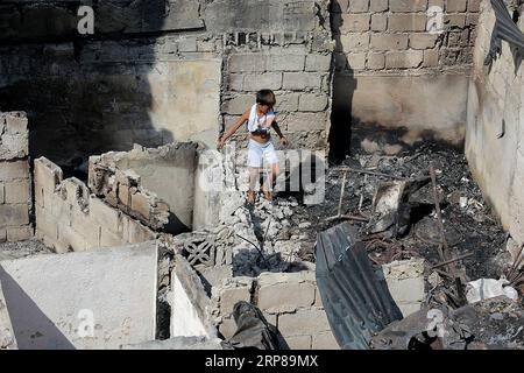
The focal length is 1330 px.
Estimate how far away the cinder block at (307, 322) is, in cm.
954.7
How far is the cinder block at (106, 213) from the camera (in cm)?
1150.8
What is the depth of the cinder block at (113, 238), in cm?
1146.1
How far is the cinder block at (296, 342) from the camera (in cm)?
958.6
